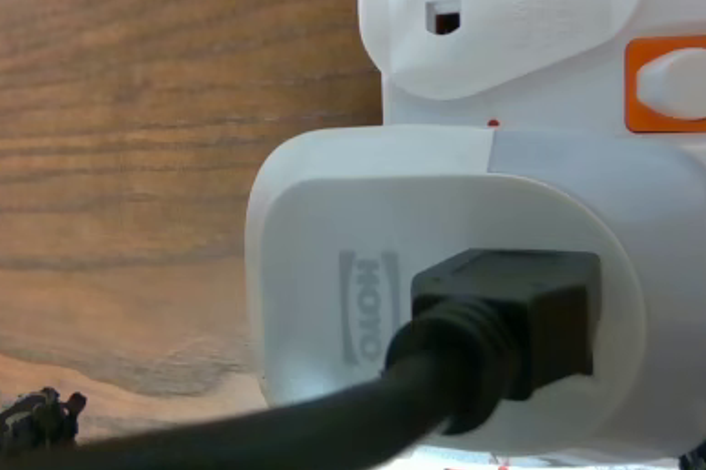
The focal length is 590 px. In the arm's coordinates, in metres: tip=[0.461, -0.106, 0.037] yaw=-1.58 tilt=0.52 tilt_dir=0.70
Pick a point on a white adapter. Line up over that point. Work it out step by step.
White adapter: pixel (378, 199)
Going straight down, the gripper lands at: (422, 345)
Error right in the picture: about 0.008 m (measured in the arm's xy plane; from this camera angle, the point appears left of the landing spot)
Error up in the picture: about 0.037 m
Picture right, in the arm's axes = (cos(yaw), sin(yaw)) = (cos(-1.58), sin(-1.58)) = (-0.009, -1.000)
Picture up, in the arm's axes = (-sin(yaw), cos(yaw)) = (1.000, -0.009)
Move = error right * picture right + error up * picture up = 0.008 * (-0.009, -1.000) + 0.037 * (1.000, -0.009) = (0.037, -0.008) m
Target = tip + move = (0.461, -0.106) + (0.037, -0.008) = (0.498, -0.114) m
Distance to move = sqrt(0.037^2 + (-0.008)^2) = 0.038 m
Lined up already (within 0.02 m)? 0.038 >= 0.02, so no
